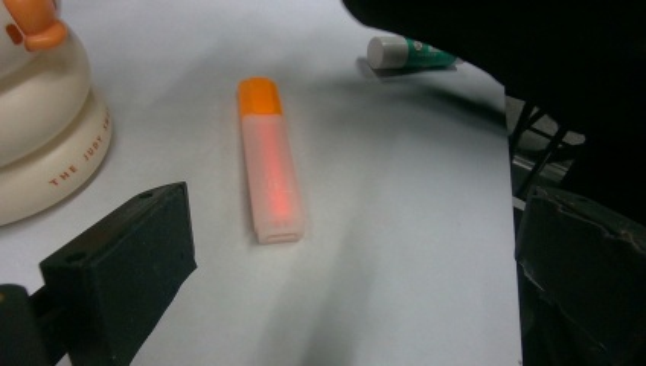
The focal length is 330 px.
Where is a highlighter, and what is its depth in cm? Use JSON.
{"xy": [271, 163], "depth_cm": 18.1}
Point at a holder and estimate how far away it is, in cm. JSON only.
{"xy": [44, 130], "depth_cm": 12.9}
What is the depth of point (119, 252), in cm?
6.3
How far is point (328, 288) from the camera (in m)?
0.163
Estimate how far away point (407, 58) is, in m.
0.281
